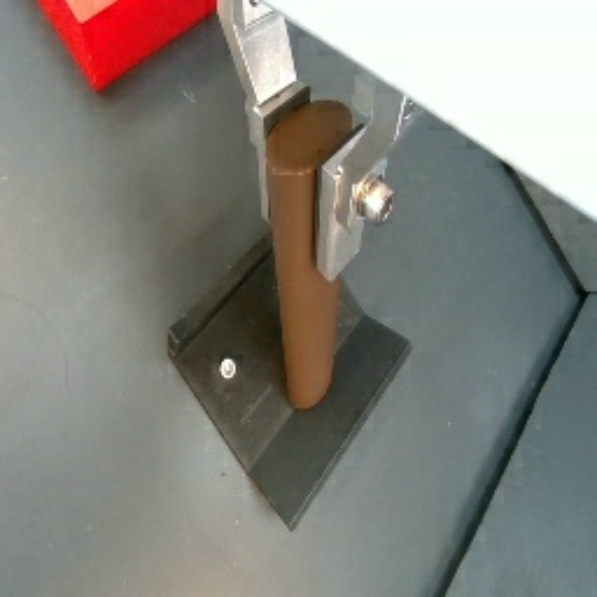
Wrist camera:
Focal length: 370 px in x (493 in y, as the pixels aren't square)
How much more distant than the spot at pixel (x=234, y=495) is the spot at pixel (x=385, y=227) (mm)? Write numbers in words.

seventy millimetres

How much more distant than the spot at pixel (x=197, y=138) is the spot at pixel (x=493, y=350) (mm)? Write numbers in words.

fifty-nine millimetres

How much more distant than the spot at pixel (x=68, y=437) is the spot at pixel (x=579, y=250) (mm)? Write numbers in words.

one hundred forty-three millimetres

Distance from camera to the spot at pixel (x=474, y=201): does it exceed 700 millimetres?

no

